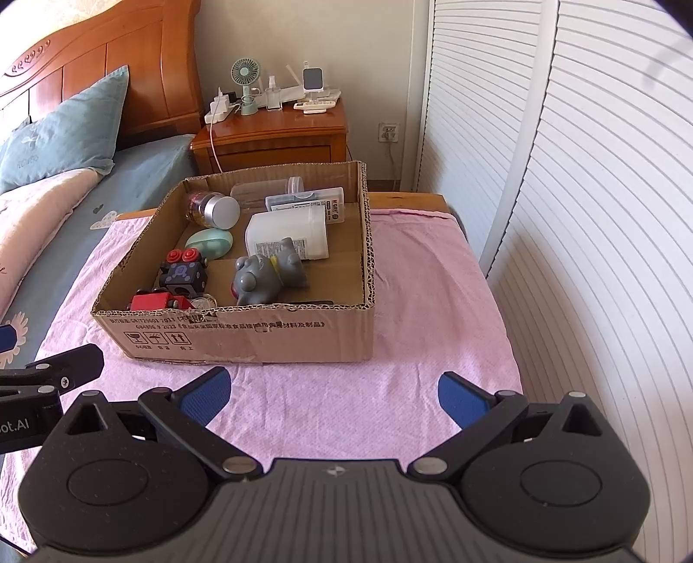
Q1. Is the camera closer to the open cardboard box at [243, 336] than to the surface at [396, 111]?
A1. yes

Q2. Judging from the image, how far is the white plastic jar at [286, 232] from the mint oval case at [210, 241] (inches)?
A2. 4.0 inches

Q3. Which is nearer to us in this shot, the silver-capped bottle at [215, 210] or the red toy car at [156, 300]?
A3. the red toy car

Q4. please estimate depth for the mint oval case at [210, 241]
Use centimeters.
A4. 35.0 centimeters

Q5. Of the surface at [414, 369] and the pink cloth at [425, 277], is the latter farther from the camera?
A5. yes

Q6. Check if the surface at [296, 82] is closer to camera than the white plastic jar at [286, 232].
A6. no

